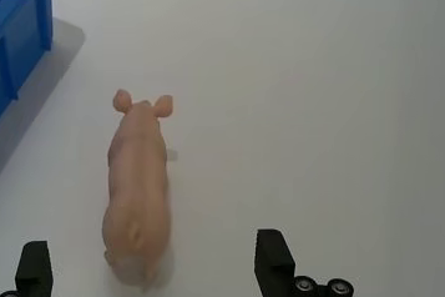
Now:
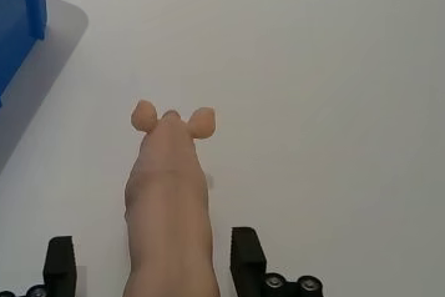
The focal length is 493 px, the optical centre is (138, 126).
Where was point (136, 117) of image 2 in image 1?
[116, 101]
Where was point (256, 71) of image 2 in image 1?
[215, 78]
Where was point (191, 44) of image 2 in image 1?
[165, 56]
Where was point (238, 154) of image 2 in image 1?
[197, 138]
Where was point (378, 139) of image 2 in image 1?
[308, 130]
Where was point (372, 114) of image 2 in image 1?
[305, 111]
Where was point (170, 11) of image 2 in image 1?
[150, 31]
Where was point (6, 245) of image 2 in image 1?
[20, 197]
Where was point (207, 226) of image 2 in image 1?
[161, 174]
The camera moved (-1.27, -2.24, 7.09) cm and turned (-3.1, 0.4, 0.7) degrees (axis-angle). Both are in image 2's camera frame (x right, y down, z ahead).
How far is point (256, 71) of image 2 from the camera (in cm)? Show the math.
In image 1: (215, 78)
Lens distortion: small
Corrected for the turn = (215, 78) rotated by (3.1, -0.4, -0.7) degrees = (211, 50)
Disparity in x = 211 - 256 = -45 px
Pixels from centre = 211 - 138 = 73 px
Depth = (focal length * move right - pixels from centre * move ahead) / disparity = (493 * (-1.27) - 73 * 7.09) / (-45) = (-626.11 - 517.57) / (-45) = -1143.68 / (-45) = 25.4 cm
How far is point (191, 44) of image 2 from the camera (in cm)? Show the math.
In image 1: (165, 56)
Lens distortion: small
Corrected for the turn = (165, 56) rotated by (3.1, -0.4, -0.7) degrees = (161, 28)
Disparity in x = 161 - 191 = -30 px
Pixels from centre = 161 - 138 = 23 px
Depth = (focal length * move right - pixels from centre * move ahead) / disparity = (493 * (-1.27) - 23 * 7.09) / (-30) = (-626.11 - 163.07) / (-30) = -789.18 / (-30) = 26.3 cm
